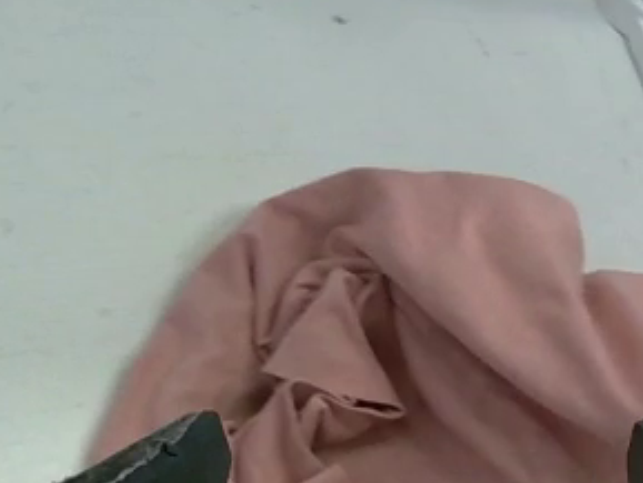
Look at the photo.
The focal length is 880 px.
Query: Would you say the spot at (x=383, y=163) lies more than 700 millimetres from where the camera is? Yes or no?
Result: no
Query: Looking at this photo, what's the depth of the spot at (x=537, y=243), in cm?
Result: 31.1 centimetres
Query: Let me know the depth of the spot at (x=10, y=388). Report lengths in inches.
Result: 14.2 inches
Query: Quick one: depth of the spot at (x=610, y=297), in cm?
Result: 28.5 centimetres
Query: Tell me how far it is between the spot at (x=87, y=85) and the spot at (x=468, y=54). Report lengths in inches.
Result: 10.3 inches
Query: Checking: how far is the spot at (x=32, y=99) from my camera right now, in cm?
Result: 43.6 centimetres
